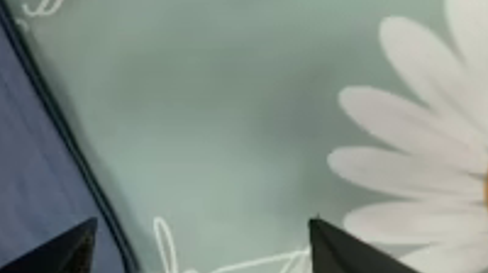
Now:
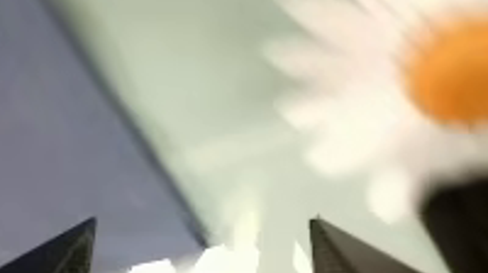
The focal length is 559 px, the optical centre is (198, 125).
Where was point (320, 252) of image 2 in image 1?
on the gripper
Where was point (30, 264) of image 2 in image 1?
on the gripper
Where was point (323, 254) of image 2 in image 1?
on the gripper
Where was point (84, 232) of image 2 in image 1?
on the gripper
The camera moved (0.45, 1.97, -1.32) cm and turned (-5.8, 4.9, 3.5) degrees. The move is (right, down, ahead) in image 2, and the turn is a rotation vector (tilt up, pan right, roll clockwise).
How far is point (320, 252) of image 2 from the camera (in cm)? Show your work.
Same point in image 1: it moves with the camera, so can't triangulate
Depth ≈ 18.2 cm
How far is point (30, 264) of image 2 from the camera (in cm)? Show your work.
Same point in image 1: it moves with the camera, so can't triangulate
Depth ≈ 15.0 cm
